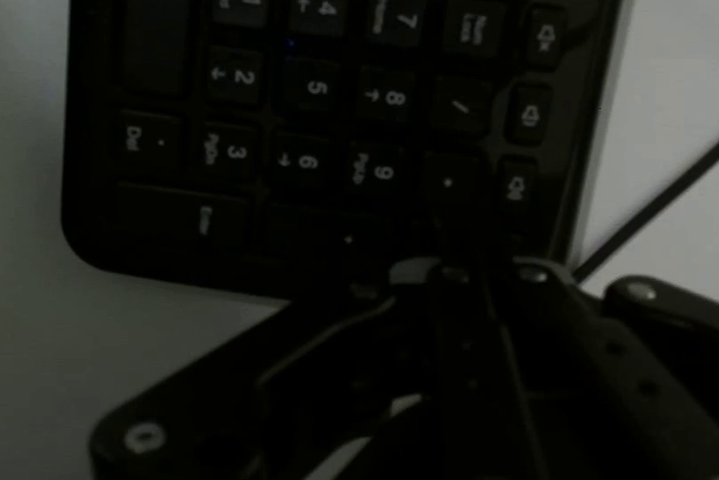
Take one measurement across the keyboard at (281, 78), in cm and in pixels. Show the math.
True span ≈ 13.6 cm
Edge pixels: (68, 78), (605, 78)
Span in pixels = 605 − 68 = 537 px
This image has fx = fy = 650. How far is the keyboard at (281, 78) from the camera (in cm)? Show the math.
Depth = focal length × true span ÷ span in pixels = 650 × 13.6 ÷ 537 = 16.5 cm
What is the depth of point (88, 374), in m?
0.198
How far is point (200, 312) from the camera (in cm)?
19.5
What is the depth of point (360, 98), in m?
0.163
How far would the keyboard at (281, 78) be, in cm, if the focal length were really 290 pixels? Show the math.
Depth = focal length × true span ÷ span in pixels = 290 × 13.6 ÷ 537 = 7.3 cm
